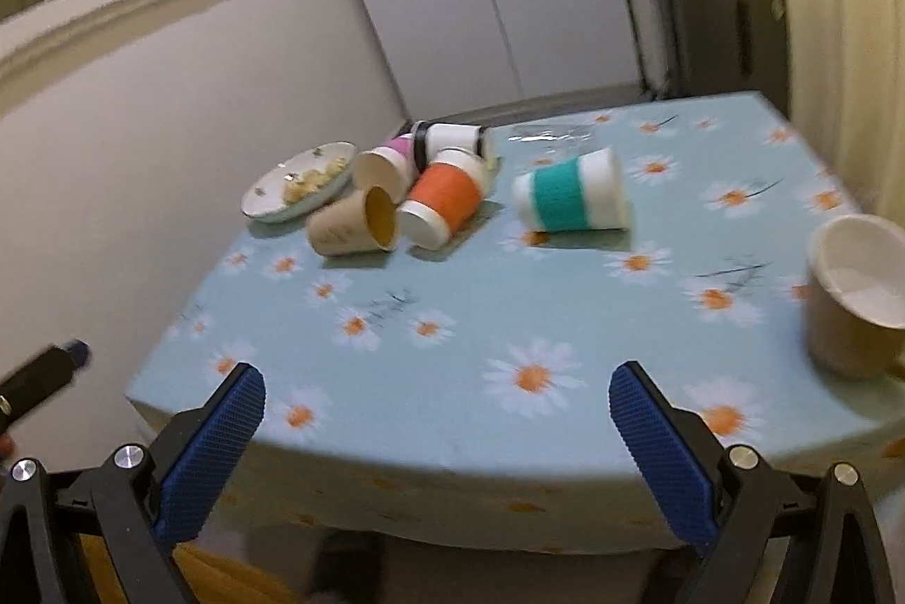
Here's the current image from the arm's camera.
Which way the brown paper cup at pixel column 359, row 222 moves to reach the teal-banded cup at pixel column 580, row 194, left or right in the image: right.
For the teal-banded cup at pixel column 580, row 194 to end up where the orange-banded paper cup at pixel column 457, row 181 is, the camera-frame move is 0.098 m left, 0.021 m up and 0.081 m forward.
